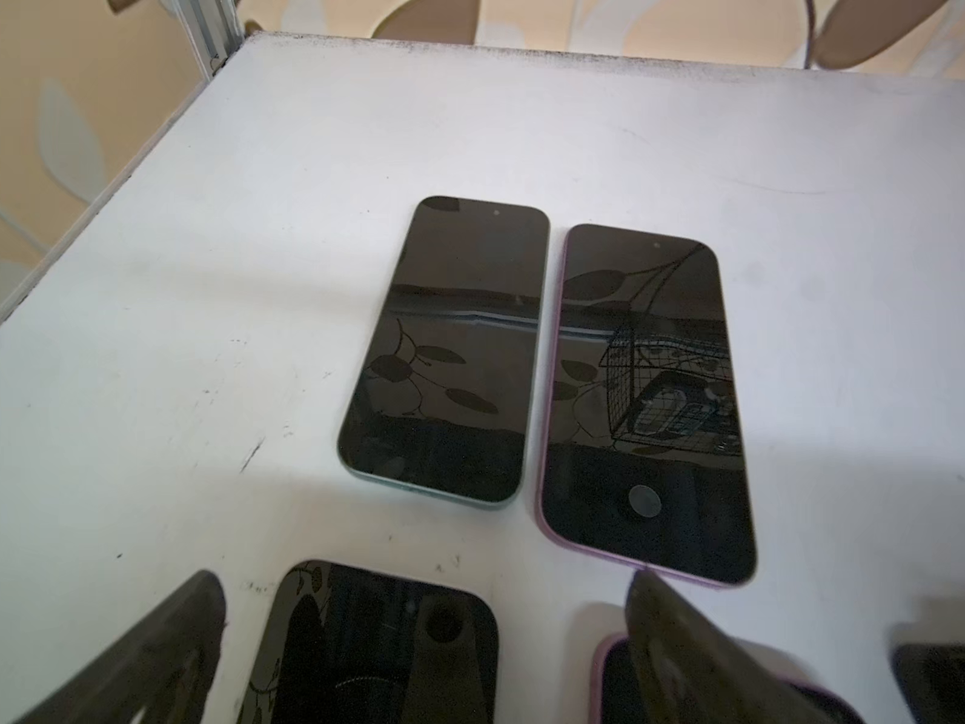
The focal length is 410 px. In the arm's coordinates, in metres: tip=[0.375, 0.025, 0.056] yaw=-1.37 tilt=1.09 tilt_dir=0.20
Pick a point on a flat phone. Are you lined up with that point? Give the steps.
Flat phone: at (369, 648)
Spot straight below the gripper: (425, 610)
Offset right in the image ≈ -0.017 m
Offset up in the image ≈ -0.009 m
Image right, in the arm's axes = (cos(yaw), sin(yaw)) = (cos(-1.37), sin(-1.37)) = (0.199, -0.980)
Image up, in the arm's axes = (-sin(yaw), cos(yaw)) = (0.980, 0.199)
Move = offset right × image right + offset up × image up = -0.017 × (0.199, -0.980) + (-0.009) × (0.980, 0.199) = (-0.012, 0.015) m
Goal = tip + move = (0.375, 0.025) + (-0.012, 0.015) = (0.363, 0.040) m
Length of the move = √((-0.012)² + 0.015²) = 0.019 m
Lined up (within 0.02 m)? 0.019 < 0.02, so yes
